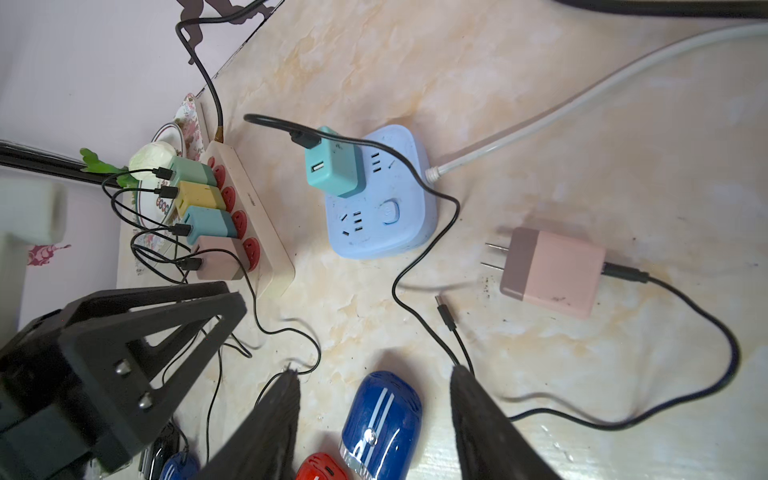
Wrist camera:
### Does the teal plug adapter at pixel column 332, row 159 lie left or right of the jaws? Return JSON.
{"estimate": "left"}

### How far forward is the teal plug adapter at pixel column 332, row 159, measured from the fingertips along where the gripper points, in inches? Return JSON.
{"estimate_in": 5.4}

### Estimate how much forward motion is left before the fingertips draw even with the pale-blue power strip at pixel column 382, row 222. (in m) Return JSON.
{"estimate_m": 0.134}

